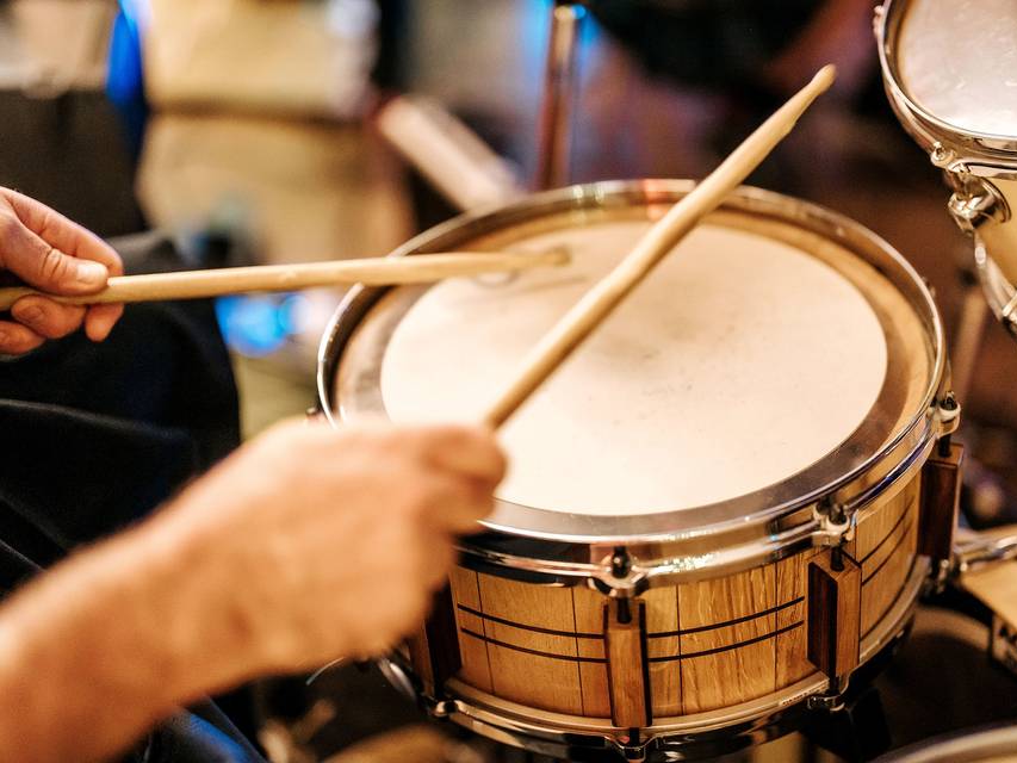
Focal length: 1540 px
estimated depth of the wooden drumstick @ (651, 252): 90.0 cm.
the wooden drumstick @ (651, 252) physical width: 1.5 cm.
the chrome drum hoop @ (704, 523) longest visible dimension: 36.4 cm.
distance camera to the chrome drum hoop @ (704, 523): 87.3 cm.
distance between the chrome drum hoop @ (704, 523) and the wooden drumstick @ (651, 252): 16.1 cm.
